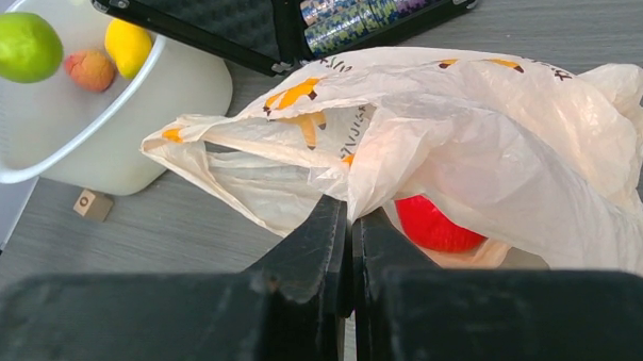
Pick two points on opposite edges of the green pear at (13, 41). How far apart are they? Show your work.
Real span ≈ 6.9 cm
Endpoints: (13, 12), (13, 81)
Span in the image = 81 − 12 = 69 px
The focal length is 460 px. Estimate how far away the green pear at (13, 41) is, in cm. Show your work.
Depth = focal length × real span ÷ span in the image = 460 × 6.9 ÷ 69 = 46.0 cm
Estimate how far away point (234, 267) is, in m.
0.494
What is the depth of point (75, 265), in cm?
60.2
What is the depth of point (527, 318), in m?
0.032
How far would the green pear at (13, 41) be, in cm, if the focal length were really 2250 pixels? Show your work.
Depth = focal length × real span ÷ span in the image = 2250 × 6.9 ÷ 69 = 225.0 cm
